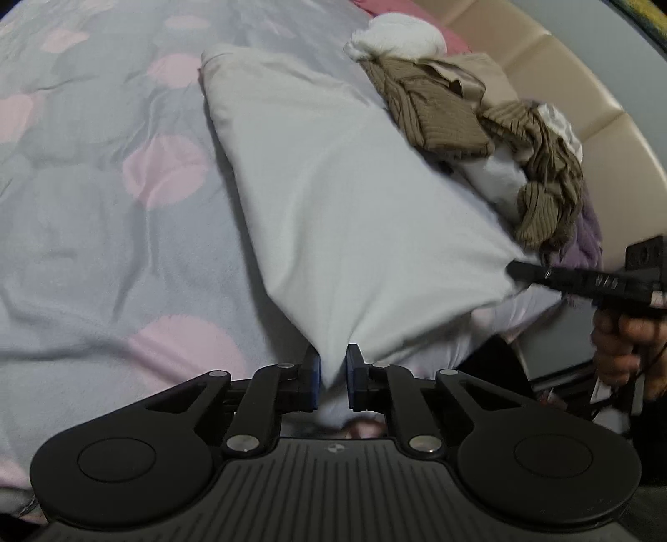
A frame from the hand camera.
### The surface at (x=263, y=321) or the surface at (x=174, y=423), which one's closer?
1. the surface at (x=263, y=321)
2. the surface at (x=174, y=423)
2. the surface at (x=174, y=423)

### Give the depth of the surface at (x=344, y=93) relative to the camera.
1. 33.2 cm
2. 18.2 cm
1. 33.2 cm

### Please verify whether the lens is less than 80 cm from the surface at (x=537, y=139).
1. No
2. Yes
2. Yes

